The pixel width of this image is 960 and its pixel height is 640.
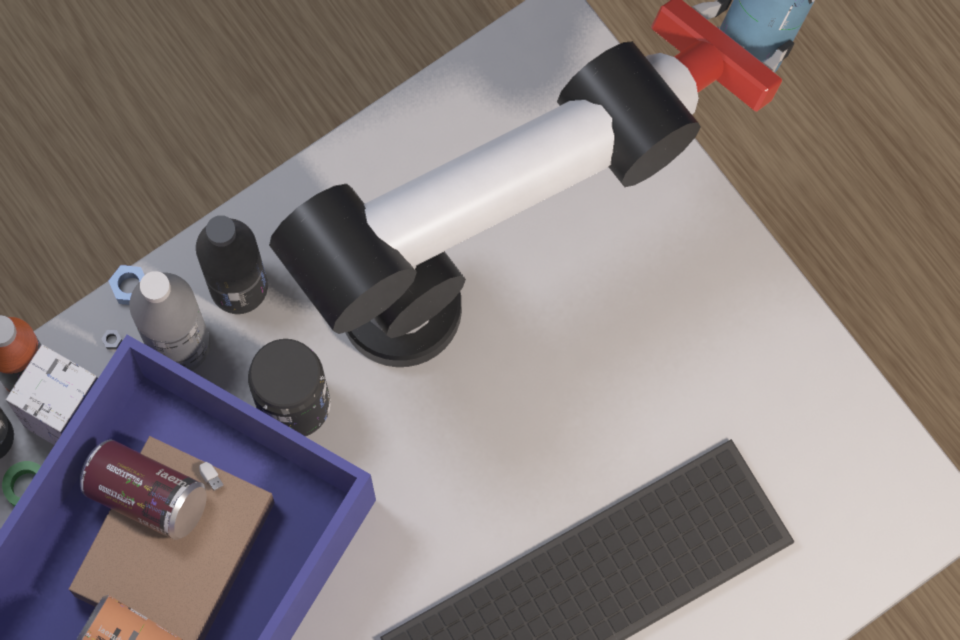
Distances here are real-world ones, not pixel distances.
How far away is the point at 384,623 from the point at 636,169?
0.56m

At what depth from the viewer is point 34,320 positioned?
385.0 centimetres

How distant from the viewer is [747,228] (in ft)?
10.06

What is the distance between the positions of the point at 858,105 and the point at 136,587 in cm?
147.8

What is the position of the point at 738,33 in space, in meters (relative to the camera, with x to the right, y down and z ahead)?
(0.279, -0.309, 2.989)

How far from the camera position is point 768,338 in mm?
3029

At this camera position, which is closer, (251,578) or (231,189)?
(251,578)

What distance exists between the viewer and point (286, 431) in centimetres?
288.1

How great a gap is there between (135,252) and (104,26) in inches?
13.61

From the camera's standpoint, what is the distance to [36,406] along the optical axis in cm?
289.3

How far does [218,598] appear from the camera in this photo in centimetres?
291.1

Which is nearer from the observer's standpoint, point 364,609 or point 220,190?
point 364,609

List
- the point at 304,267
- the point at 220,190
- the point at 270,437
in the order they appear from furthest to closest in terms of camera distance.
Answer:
1. the point at 220,190
2. the point at 270,437
3. the point at 304,267

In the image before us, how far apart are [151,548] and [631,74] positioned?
710mm

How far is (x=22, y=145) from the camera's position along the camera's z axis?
3.92 metres

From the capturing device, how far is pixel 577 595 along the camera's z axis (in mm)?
2936

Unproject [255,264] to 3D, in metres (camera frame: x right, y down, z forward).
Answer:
(-0.238, -0.059, 2.934)
